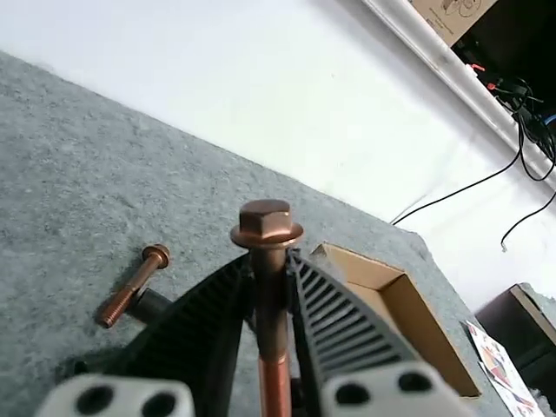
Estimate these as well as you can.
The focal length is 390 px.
Input: Ranking pixel (x=467, y=292) and pixel (x=108, y=38) by distance from the camera, which comes out farther?
A) pixel (x=108, y=38) B) pixel (x=467, y=292)
Output: B
Input: What depth would a depth sensor at the camera report for the copper bolt at (x=267, y=228)?
A) 0.6 inches B) 4.6 inches C) 2.3 inches D) 1.2 inches
Output: B
Input: What is the depth value of pixel (x=9, y=135)?
A) 5.8 inches B) 11.4 inches
Output: B
Input: What distance separates pixel (x=281, y=177) from the camera?
A) 22.0 inches B) 11.3 inches C) 5.8 inches D) 3.0 inches
Output: A
